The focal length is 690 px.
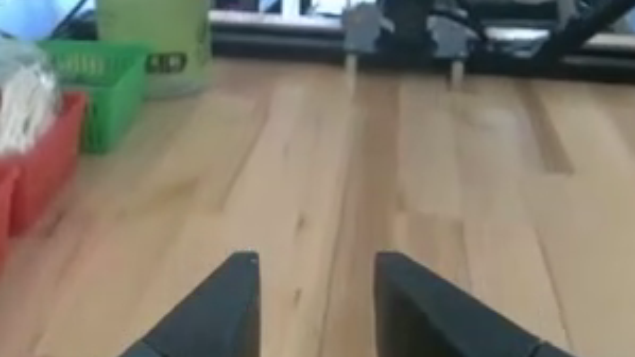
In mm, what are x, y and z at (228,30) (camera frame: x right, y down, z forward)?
(-103, -168, 773)

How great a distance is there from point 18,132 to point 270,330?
0.187 metres

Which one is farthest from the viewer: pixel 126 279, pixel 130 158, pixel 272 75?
pixel 272 75

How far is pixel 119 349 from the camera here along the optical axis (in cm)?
33.3

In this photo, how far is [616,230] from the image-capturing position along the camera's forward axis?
0.457m

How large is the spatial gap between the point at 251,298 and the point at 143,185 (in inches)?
16.01

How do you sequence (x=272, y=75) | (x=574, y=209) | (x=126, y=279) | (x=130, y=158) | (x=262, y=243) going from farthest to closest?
(x=272, y=75), (x=130, y=158), (x=574, y=209), (x=262, y=243), (x=126, y=279)

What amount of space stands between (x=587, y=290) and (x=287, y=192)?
0.197 metres

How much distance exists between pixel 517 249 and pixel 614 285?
0.057 meters

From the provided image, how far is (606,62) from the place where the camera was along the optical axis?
0.708 metres

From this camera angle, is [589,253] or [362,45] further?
[362,45]

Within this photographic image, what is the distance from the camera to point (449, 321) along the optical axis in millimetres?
81

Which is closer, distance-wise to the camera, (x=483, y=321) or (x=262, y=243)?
(x=483, y=321)

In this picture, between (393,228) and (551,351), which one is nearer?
(551,351)

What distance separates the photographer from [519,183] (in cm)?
50.8

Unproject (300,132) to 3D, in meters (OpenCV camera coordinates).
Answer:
(-0.015, -0.038, 0.570)

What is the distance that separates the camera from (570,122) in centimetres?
61.6

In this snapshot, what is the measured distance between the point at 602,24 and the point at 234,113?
0.371 meters

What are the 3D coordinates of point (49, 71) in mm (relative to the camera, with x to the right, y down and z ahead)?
(-178, -71, 441)

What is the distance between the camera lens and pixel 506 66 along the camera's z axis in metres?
0.716

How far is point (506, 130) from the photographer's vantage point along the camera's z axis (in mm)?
591

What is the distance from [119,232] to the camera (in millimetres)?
424

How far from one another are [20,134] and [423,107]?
36.6 cm
